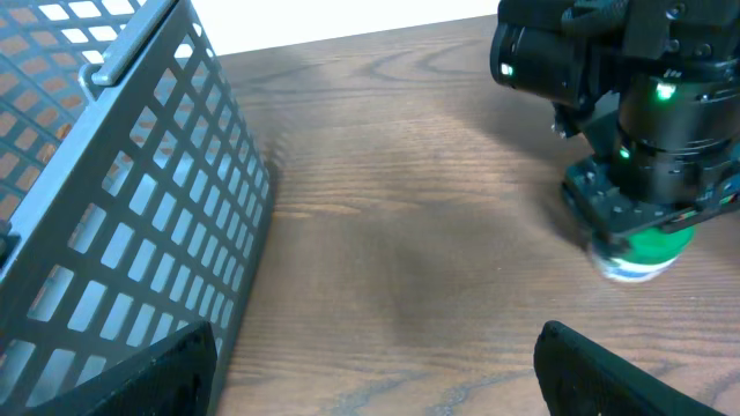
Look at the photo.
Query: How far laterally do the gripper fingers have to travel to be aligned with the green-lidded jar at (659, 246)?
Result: right: 0.22 m
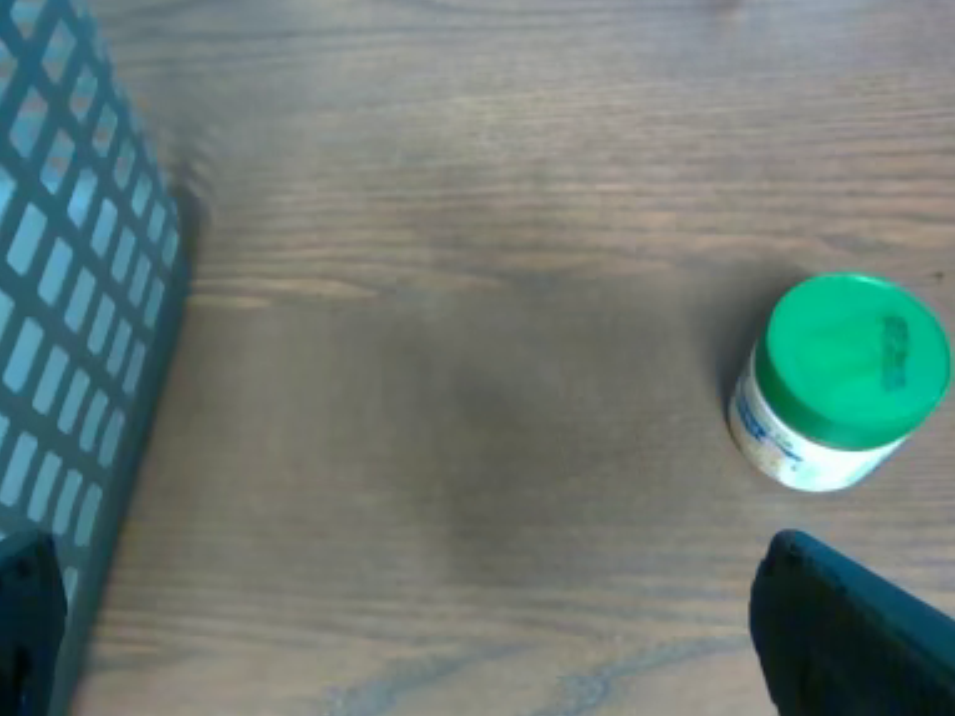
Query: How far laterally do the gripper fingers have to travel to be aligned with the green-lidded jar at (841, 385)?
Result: right: 0.16 m
